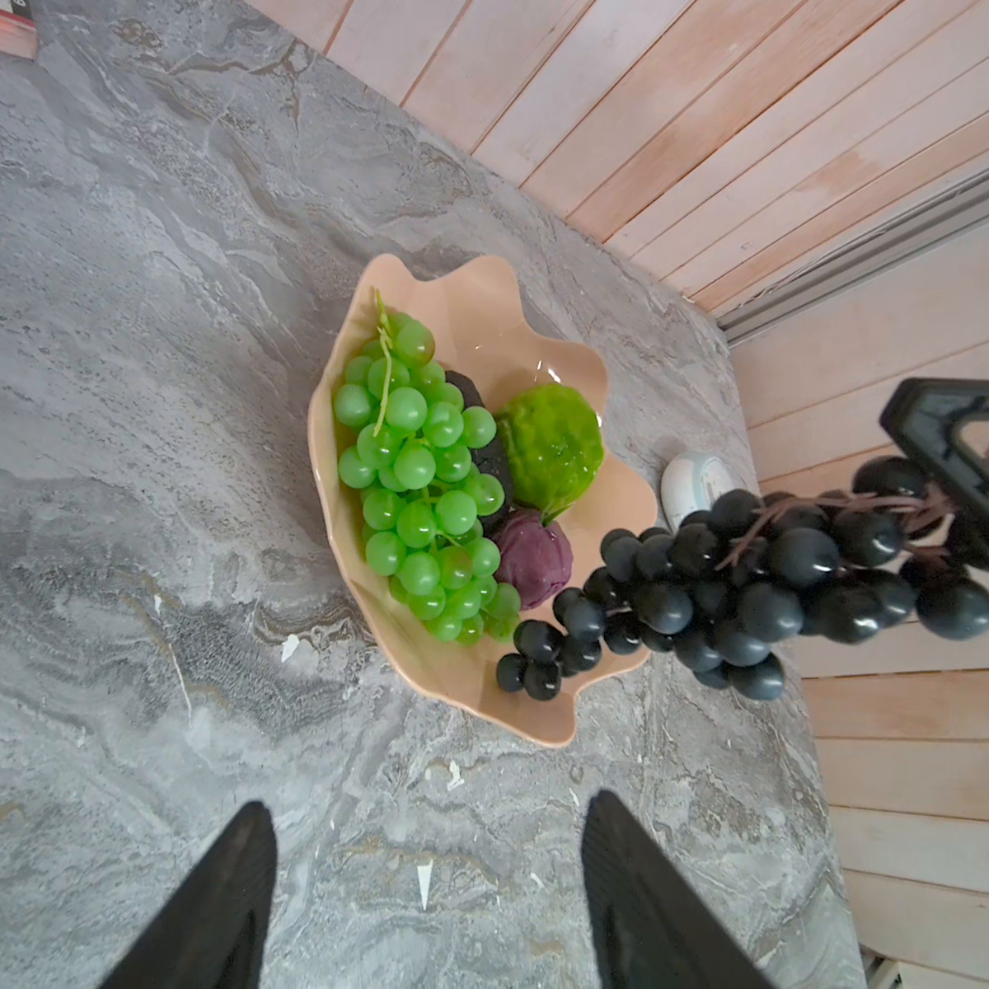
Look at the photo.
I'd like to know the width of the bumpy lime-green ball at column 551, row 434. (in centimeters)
5.3 cm

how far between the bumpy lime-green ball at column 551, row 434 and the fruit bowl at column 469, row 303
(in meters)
0.088 m

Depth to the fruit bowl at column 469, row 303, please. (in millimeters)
321 mm

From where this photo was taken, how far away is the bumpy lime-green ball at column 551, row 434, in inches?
11.8 in

